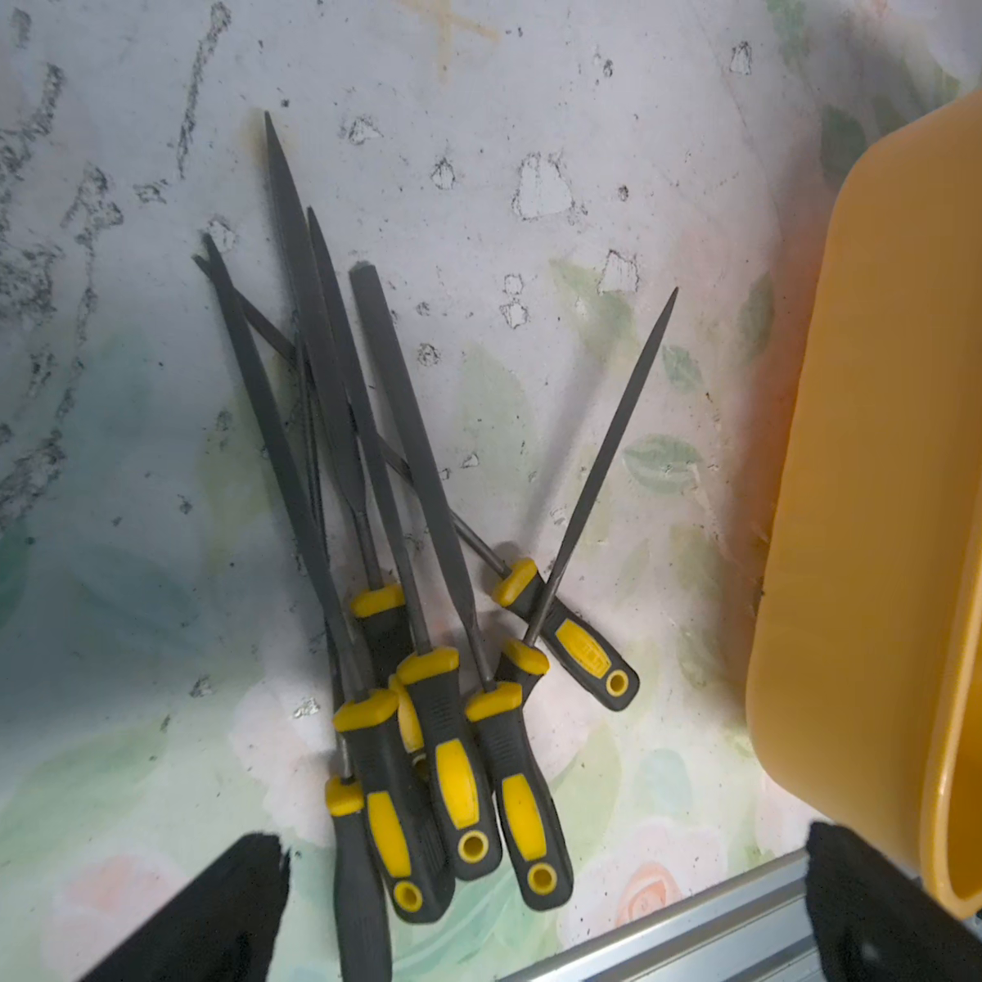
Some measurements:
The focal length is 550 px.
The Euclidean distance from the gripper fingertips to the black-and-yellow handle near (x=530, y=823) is 6.6 centimetres.
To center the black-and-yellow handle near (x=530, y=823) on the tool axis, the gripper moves 0.5 centimetres left and 5.3 centimetres down.
